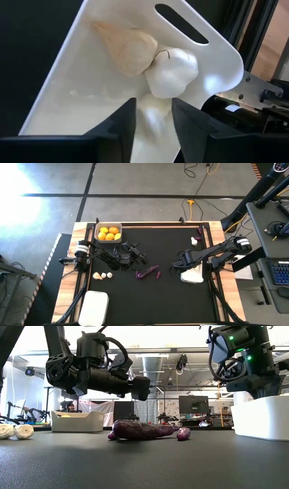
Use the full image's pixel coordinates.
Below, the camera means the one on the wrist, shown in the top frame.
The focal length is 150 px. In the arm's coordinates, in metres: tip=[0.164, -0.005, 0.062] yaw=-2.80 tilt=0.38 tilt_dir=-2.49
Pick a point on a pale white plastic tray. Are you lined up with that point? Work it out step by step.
Pale white plastic tray: at (68, 86)
Where the gripper would land: (132, 84)
Offset right in the picture ≈ -0.067 m
Offset up in the picture ≈ 0.004 m
Picture right, in the arm's axes = (cos(yaw), sin(yaw)) = (cos(-2.80), sin(-2.80)) = (-0.942, -0.335)
Picture up, in the arm's axes = (-sin(yaw), cos(yaw)) = (0.335, -0.942)
Move = offset right * picture right + offset up * picture up = -0.067 * (-0.942, -0.335) + 0.004 * (0.335, -0.942) = (0.064, 0.019) m
Target = tip + move = (0.164, -0.005) + (0.064, 0.019) = (0.228, 0.014) m
Distance to move = sqrt(0.064^2 + 0.019^2) = 0.067 m
Lined up (within 0.02 m)? 0.067 >= 0.02, so no
